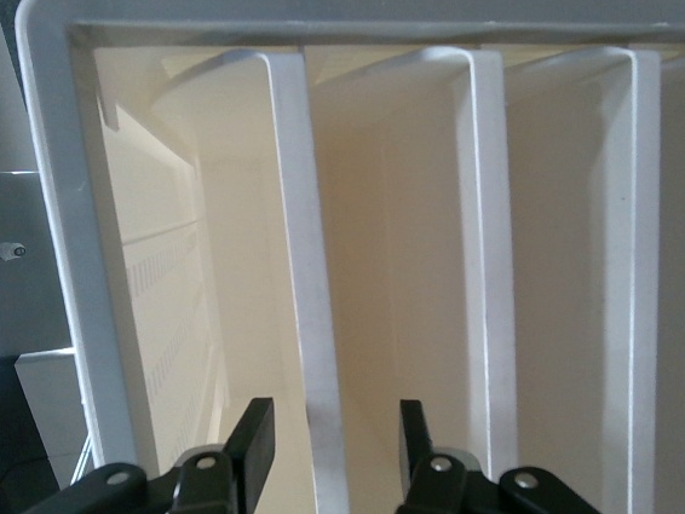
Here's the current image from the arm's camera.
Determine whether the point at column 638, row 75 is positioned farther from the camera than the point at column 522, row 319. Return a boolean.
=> False
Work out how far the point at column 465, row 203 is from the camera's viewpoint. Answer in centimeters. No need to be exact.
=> 17 cm.
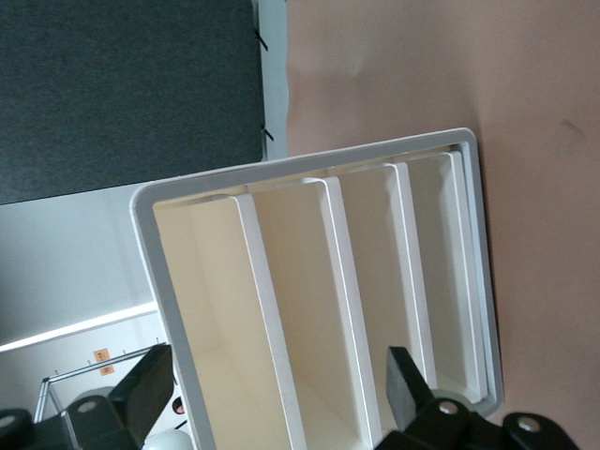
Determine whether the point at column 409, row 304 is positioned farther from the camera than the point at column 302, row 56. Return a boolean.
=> False
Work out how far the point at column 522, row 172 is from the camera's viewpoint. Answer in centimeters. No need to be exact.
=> 30 cm.
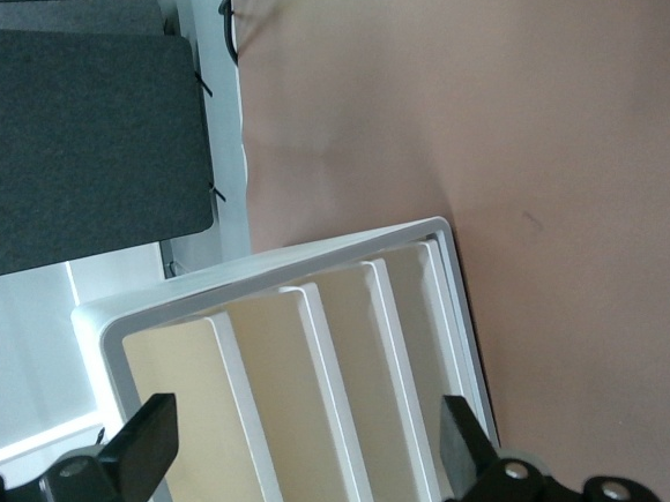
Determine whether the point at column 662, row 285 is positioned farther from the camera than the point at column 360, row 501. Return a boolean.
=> False
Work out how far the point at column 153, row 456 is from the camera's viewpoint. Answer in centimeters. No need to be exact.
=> 13 cm.
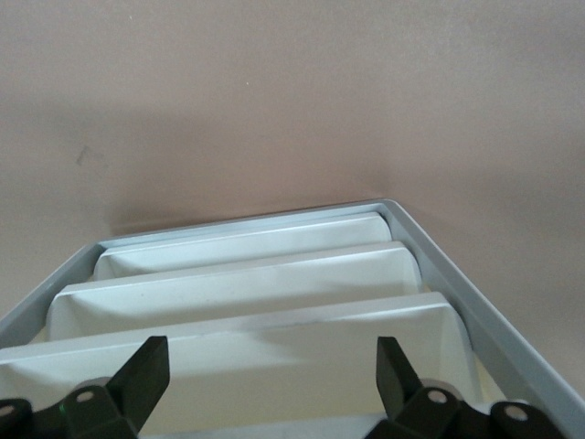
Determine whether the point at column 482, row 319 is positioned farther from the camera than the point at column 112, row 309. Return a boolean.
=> False
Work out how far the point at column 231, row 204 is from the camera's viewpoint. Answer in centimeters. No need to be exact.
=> 33 cm.
